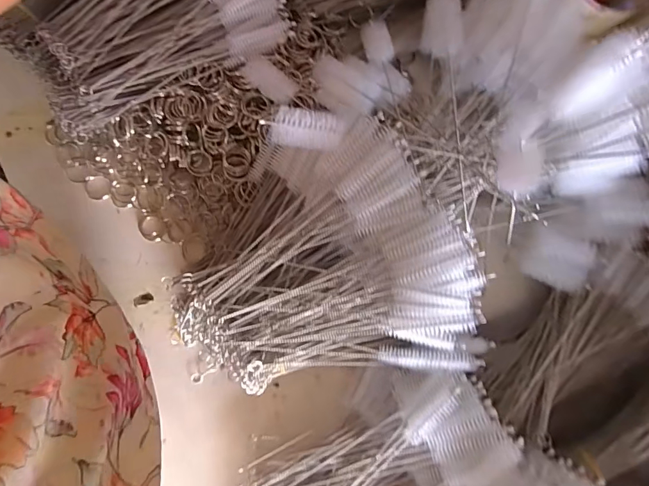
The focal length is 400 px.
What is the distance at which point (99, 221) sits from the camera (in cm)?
36.7

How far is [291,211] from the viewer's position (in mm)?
312

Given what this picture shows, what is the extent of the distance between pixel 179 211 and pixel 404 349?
0.231 m

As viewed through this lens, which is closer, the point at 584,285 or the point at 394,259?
the point at 394,259

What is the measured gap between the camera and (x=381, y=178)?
0.964 ft

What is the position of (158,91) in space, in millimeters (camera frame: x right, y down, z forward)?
(-153, -140, 343)

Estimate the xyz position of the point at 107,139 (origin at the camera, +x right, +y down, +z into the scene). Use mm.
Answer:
(-209, -100, 359)

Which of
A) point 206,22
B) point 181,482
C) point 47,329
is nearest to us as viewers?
point 47,329

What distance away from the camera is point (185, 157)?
36.3cm

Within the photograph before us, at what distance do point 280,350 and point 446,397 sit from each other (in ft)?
0.417

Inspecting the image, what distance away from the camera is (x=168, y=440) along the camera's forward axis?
0.367 m

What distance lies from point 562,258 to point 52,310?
395 mm

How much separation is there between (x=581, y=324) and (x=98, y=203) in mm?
444

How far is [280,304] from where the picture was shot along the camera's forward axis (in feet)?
1.064

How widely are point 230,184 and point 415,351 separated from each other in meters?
0.209

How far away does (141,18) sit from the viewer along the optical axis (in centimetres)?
32.6

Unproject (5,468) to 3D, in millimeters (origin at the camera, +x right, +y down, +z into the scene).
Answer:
(-131, 91, 164)

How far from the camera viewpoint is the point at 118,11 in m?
0.319

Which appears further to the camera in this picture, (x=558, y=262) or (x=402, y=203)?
(x=558, y=262)

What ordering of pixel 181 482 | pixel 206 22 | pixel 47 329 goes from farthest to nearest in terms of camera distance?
pixel 181 482, pixel 206 22, pixel 47 329

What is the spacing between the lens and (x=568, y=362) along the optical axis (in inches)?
14.49

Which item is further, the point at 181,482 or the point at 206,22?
the point at 181,482

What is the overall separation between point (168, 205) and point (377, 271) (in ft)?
0.671
